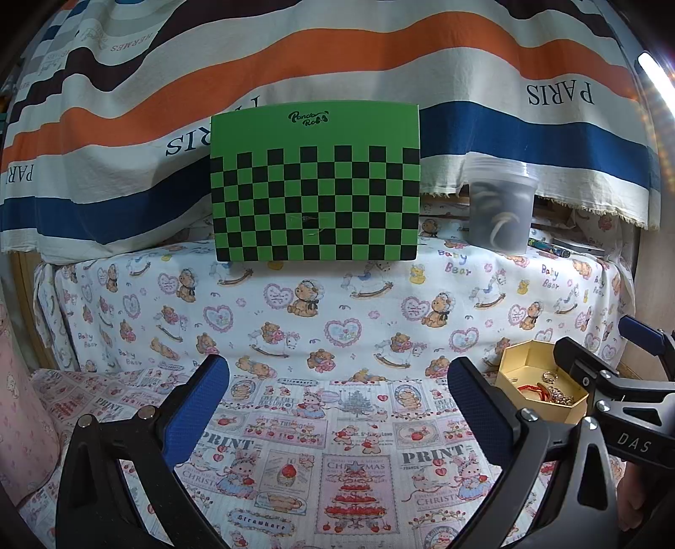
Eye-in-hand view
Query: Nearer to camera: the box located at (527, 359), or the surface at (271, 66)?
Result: Going with the surface at (271, 66).
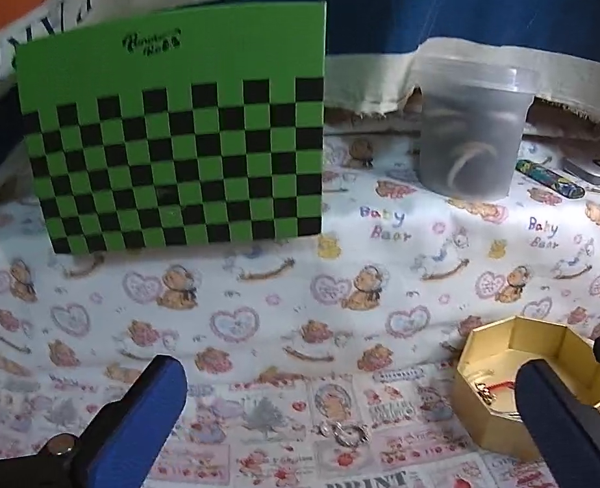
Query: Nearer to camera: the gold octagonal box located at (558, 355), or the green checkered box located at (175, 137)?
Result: Going with the green checkered box.
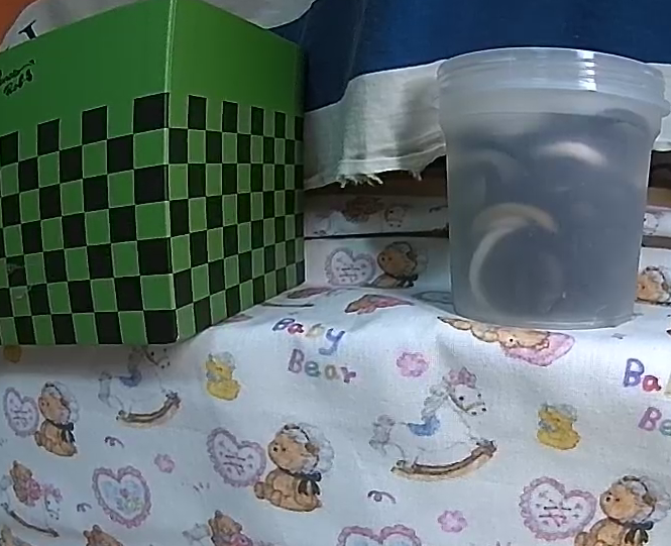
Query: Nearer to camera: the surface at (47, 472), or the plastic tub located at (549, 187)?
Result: Going with the plastic tub located at (549, 187).
